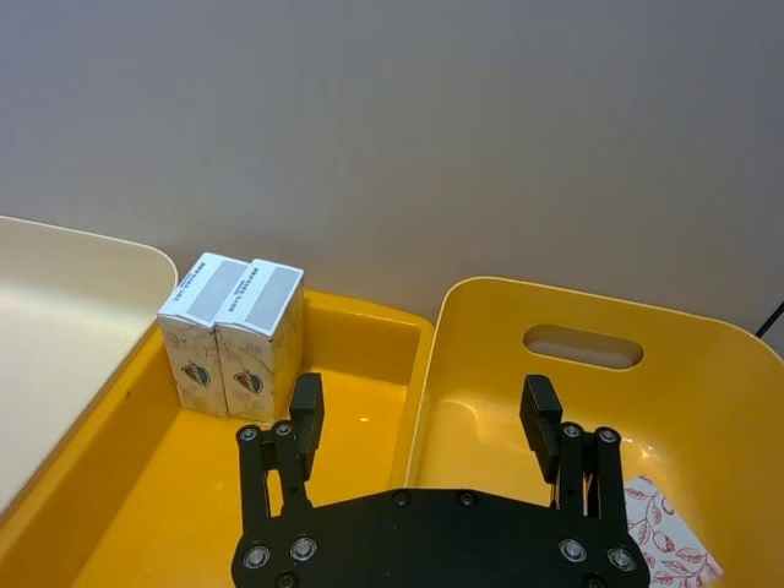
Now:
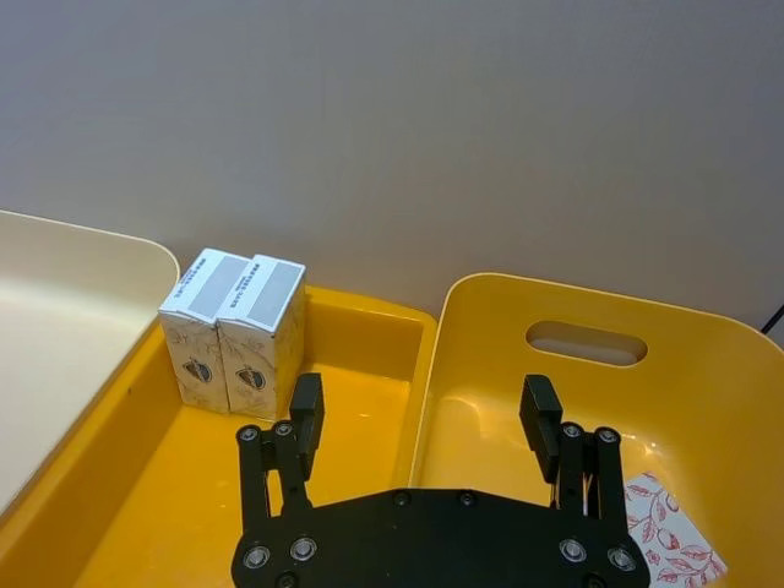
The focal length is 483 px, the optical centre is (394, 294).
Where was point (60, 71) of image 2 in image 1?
[60, 77]
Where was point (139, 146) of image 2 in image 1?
[138, 151]
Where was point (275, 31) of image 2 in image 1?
[273, 37]
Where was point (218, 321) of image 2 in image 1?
[216, 325]
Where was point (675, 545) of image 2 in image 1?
[670, 548]
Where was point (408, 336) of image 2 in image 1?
[405, 340]
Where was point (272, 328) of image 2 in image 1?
[270, 332]
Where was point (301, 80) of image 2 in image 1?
[299, 86]
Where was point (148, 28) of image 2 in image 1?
[148, 35]
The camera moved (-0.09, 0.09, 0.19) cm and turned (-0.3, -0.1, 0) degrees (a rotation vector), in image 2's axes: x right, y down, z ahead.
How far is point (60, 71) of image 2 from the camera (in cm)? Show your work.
Same point in image 1: (60, 77)
Lens distortion: small
With the camera's turn undone = (60, 77) rotated by (0.3, 0.1, 0) degrees = (60, 74)
Parallax in y = 74 − 71 = 3 px, too small to triangulate
Estimated depth ≈ 28.1 cm
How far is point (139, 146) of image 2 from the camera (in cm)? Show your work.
Same point in image 1: (138, 151)
Lens distortion: small
With the camera's turn undone = (138, 151) rotated by (0.3, 0.1, 0) degrees = (139, 148)
Parallax in y = 148 − 146 = 2 px, too small to triangulate
Estimated depth ≈ 30.5 cm
